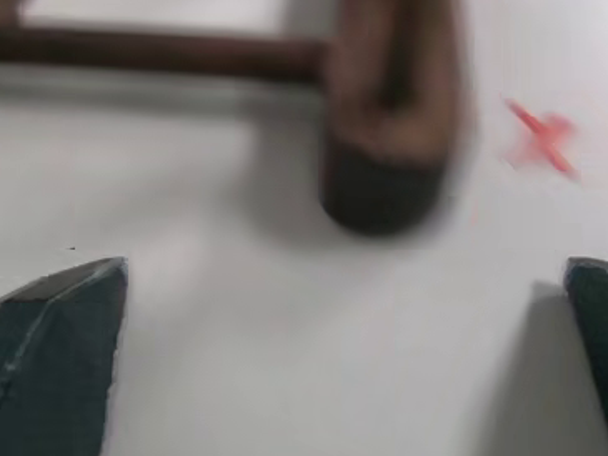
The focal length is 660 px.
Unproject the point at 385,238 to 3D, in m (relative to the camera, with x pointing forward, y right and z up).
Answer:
(0.107, 0.013, -0.002)

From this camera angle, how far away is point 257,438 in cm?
8.7

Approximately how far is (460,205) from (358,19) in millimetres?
37

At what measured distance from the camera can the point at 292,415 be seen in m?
0.089

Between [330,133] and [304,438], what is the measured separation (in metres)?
0.046

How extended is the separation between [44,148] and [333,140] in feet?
0.175

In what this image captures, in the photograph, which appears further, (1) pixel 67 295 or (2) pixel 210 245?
(2) pixel 210 245

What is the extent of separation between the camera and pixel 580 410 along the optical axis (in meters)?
0.092

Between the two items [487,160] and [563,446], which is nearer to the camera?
[563,446]

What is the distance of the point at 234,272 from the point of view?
4.03 inches

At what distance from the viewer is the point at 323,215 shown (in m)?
0.110

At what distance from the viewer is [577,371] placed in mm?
95

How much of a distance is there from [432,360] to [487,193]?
0.111ft

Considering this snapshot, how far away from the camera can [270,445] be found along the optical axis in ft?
0.282

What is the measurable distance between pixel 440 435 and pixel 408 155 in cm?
4.0

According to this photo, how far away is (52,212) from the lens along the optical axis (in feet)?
0.356

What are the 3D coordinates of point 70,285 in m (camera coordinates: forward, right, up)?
(0.083, -0.030, -0.007)

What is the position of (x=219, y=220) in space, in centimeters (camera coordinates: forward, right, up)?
(10.8, -1.4, 0.1)

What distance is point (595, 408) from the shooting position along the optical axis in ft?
0.302

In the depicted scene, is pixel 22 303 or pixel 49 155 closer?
pixel 22 303
